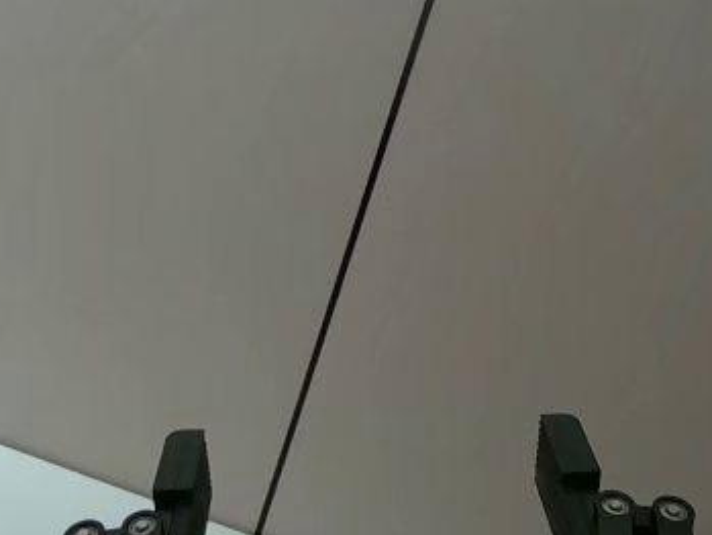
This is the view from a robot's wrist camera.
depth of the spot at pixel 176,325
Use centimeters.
48.4 cm.

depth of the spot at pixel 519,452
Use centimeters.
47.8 cm.

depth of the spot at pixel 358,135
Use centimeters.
42.9 cm.

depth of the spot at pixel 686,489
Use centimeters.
46.9 cm.

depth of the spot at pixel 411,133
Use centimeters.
42.5 cm.

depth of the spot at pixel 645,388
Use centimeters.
45.2 cm.

